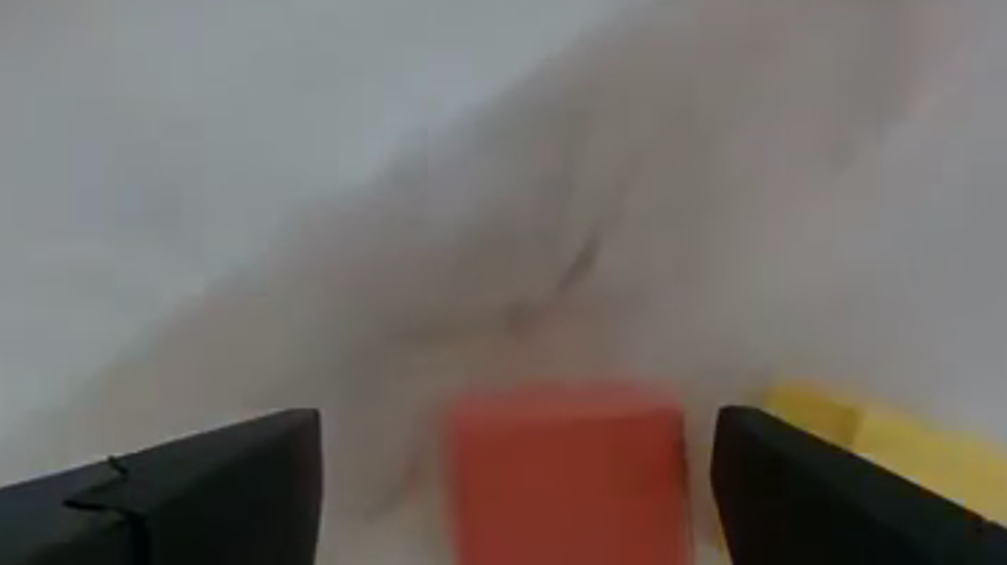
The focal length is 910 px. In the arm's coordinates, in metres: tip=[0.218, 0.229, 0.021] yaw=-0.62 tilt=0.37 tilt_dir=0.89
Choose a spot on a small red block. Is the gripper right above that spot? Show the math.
Small red block: at (569, 524)
Spot straight below the gripper: (520, 451)
Error right in the picture ~ 0.006 m
Error up in the picture ~ -0.009 m
Picture right, in the arm's axes = (cos(yaw), sin(yaw)) = (cos(-0.62), sin(-0.62)) = (0.814, -0.581)
Picture up, in the arm's axes = (-sin(yaw), cos(yaw)) = (0.581, 0.814)
Move = error right * picture right + error up * picture up = 0.006 * (0.814, -0.581) + (-0.009) * (0.581, 0.814) = (0.000, -0.011) m
Target = tip + move = (0.218, 0.229) + (0.000, -0.011) = (0.218, 0.218) m
Distance to move = sqrt(0.000**2 + (-0.011)**2) = 0.011 m
Lined up (within 0.02 m)? 0.011 < 0.02, so yes
